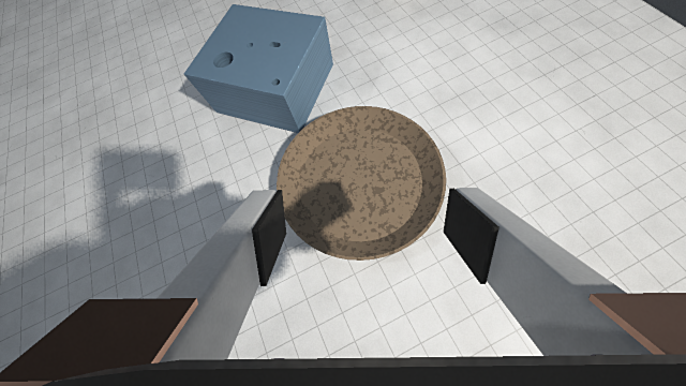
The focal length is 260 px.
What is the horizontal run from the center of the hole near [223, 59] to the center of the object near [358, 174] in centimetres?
14.9 cm.

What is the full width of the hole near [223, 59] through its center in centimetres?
1.8 cm.

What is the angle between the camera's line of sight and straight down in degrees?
22°.

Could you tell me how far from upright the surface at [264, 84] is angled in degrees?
90°.

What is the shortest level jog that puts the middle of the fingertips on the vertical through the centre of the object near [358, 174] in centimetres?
5.6 cm.

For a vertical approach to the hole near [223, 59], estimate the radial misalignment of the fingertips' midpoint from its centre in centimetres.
19.4 cm.

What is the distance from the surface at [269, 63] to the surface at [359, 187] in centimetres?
12.7 cm.

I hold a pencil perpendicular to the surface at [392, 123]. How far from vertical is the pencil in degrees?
42°.

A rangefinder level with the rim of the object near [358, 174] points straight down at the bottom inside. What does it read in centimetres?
1.2 cm.

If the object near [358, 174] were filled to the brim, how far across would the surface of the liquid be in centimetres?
13.1 cm.

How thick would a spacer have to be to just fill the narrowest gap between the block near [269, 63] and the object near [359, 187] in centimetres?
0.9 cm.

